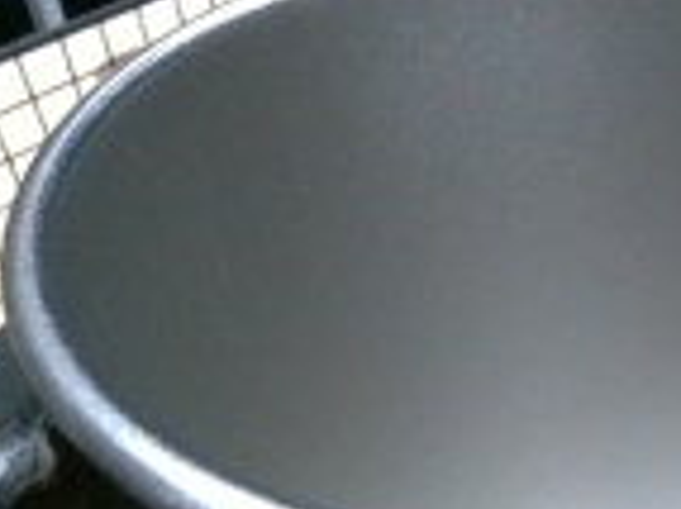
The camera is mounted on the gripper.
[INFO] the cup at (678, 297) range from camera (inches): 4.1
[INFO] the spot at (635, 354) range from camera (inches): 4.4
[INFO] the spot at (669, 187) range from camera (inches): 3.8
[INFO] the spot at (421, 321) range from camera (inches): 4.0
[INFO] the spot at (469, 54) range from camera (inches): 3.6
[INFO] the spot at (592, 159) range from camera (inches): 3.8
